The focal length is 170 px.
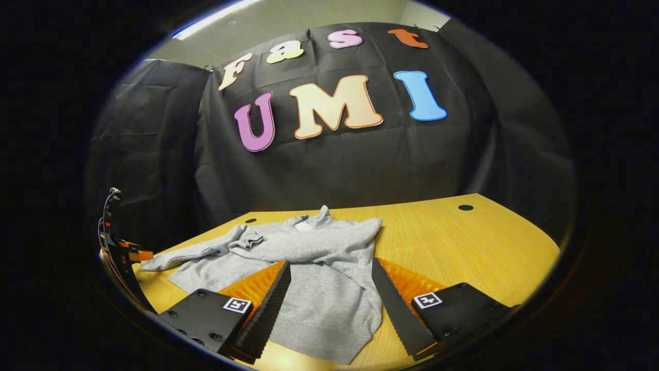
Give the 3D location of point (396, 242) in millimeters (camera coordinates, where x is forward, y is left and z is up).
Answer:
(335, -150, -136)

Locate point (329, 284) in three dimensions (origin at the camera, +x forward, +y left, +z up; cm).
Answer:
(22.9, 0.2, -17.5)

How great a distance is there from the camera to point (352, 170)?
0.65 meters

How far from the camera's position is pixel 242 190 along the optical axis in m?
0.83

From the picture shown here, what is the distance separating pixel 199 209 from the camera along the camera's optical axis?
914 mm

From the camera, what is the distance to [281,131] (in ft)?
2.28

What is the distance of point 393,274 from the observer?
4.13 inches

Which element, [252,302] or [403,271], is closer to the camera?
[252,302]

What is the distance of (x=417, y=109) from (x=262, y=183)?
821mm

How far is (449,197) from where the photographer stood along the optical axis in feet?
1.90

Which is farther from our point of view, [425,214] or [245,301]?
[425,214]

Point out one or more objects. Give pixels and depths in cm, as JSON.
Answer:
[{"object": "grey sweatshirt", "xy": [314, 268], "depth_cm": 29.5}]

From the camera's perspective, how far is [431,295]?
0.205 feet

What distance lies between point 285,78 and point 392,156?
0.68 m

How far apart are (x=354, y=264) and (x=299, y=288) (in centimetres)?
11.1

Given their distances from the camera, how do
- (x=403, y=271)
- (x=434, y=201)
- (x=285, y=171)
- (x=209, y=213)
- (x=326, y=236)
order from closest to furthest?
(x=403, y=271) < (x=326, y=236) < (x=434, y=201) < (x=285, y=171) < (x=209, y=213)

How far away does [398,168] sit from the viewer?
23.86 inches

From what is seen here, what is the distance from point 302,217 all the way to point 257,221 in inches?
10.64
